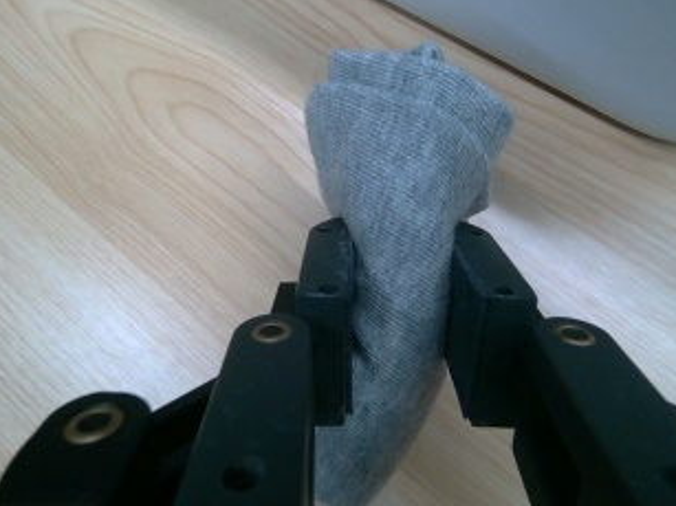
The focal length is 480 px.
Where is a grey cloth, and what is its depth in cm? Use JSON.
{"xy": [410, 124], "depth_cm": 8.2}
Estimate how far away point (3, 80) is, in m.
0.168
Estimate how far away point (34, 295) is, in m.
0.144
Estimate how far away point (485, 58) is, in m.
0.159
